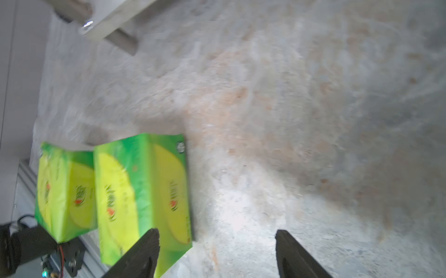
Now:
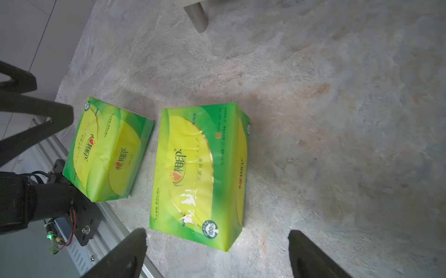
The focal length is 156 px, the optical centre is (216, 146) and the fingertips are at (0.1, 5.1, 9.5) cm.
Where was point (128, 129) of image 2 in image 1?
[78, 167]
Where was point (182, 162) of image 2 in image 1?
[112, 198]
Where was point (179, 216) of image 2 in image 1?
[117, 249]
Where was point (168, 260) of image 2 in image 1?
out of view
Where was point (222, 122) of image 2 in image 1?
[136, 154]
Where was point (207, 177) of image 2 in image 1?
[132, 210]
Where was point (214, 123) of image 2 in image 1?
[130, 156]
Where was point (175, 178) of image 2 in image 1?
[110, 214]
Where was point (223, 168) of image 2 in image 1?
[143, 199]
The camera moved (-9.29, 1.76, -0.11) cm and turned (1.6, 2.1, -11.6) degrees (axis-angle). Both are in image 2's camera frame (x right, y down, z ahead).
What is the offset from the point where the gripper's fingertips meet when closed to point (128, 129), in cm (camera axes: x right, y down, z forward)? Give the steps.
Match in image 1: (78, 167)
Lens distortion: small
Corrected for the turn = (78, 167) rotated by (-1.6, -2.1, 11.6) degrees = (65, 142)
Disparity in x = 65 - 128 = -63 px
Pixels from centre = 65 - 216 = -151 px
Depth = (focal length * move right - pixels from centre * move ahead) / disparity = (156 * (-9.29) - (-151) * (-0.11)) / (-63) = (-1449.24 - 16.61) / (-63) = -1465.85 / (-63) = 23.3 cm
Right of the camera = (x - centre x) * depth / focal length = (128 - 216) * 23.3 / 156 = -13.1 cm
Down from the camera = (y - centre y) * depth / focal length = (129 - 146) * 23.3 / 156 = -2.5 cm
From the fingertips = (right, down, depth) - fingertips = (-13.1, -2.5, 23.3) - (0.1, 5.1, 9.5) = (-13.2, -7.6, 13.8) cm
Would the fingertips close on that exact spot? no
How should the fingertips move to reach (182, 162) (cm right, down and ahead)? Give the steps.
Match in image 1: (112, 198)
Lens distortion: small
Corrected for the turn = (112, 198) rotated by (-1.6, -2.1, 11.6) degrees = (93, 181)
Disparity in x = 93 - 182 = -89 px
Pixels from centre = 93 - 216 = -123 px
Depth = (focal length * move right - pixels from centre * move ahead) / disparity = (156 * (-9.29) - (-123) * (-0.11)) / (-89) = (-1449.24 - 13.53) / (-89) = -1462.77 / (-89) = 16.4 cm
Right of the camera = (x - centre x) * depth / focal length = (182 - 216) * 16.4 / 156 = -3.6 cm
Down from the camera = (y - centre y) * depth / focal length = (162 - 146) * 16.4 / 156 = 1.7 cm
From the fingertips = (right, down, depth) - fingertips = (-3.6, 1.7, 16.4) - (0.1, 5.1, 9.5) = (-3.7, -3.4, 6.9) cm
Would the fingertips close on that exact spot? no
